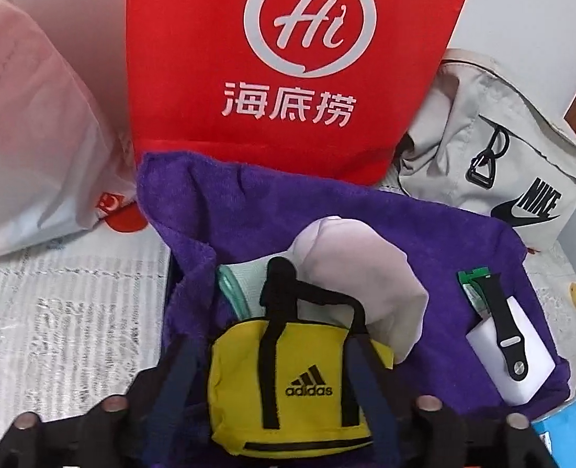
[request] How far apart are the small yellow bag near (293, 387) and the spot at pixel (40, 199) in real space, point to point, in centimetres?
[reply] 19.2 centimetres
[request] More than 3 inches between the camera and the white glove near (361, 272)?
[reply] yes
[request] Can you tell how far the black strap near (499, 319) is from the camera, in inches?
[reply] 8.3 inches
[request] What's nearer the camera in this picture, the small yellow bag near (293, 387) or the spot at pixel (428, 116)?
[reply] the small yellow bag near (293, 387)
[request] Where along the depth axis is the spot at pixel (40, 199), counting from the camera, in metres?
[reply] 0.160 metres
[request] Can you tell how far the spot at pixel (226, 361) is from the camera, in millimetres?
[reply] 145 millimetres
